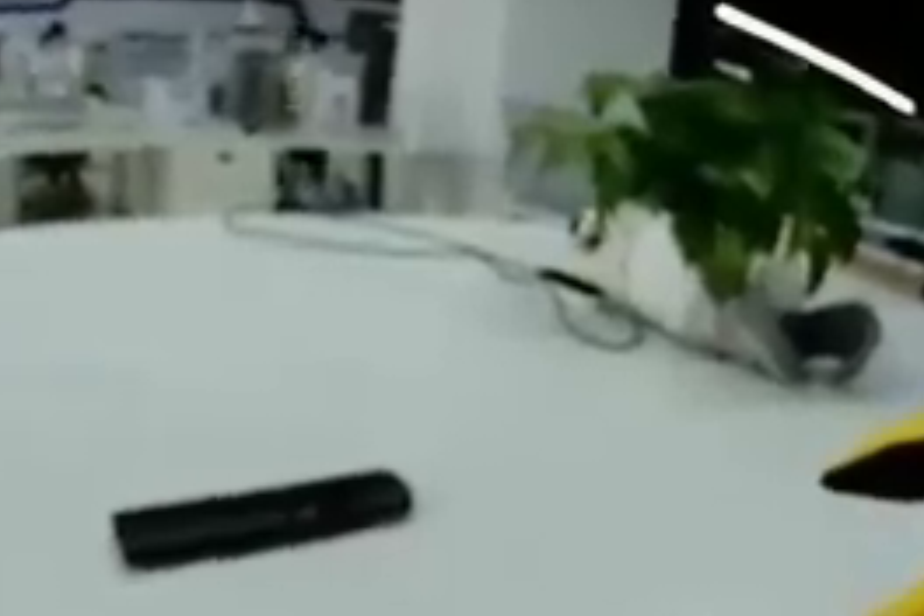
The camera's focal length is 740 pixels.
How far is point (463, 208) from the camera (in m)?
3.20
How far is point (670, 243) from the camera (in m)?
0.73
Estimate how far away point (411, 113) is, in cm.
348.6
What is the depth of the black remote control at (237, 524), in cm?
37.0
